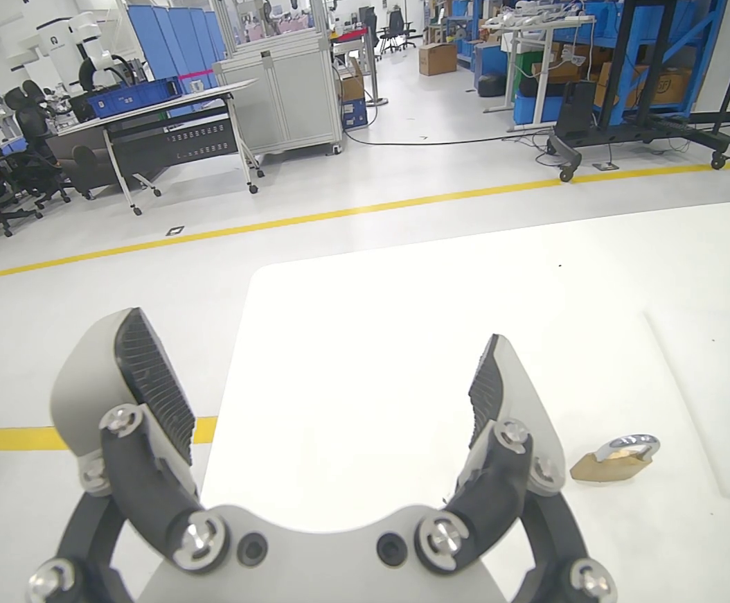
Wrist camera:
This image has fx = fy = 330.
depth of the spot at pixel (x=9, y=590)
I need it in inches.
Roughly 27in
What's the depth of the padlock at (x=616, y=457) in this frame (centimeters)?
Roughly 23cm
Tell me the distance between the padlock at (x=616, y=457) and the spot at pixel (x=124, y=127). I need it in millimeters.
Roughly 3240mm
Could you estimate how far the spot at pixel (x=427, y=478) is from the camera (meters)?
Roughly 0.27m
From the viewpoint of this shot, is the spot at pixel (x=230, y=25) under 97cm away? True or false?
False
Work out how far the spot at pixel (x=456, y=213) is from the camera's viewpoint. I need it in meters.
Roughly 1.96m
